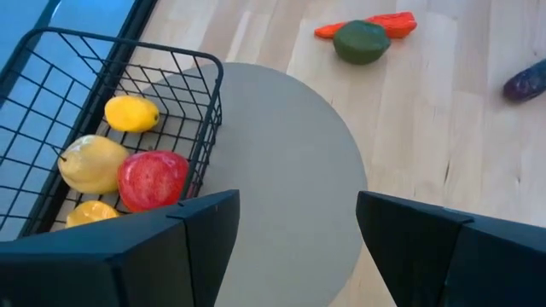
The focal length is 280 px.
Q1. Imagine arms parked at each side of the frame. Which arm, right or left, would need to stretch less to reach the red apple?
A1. left

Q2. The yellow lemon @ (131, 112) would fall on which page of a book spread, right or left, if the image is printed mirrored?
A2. right

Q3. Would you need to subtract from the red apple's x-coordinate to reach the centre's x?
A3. no

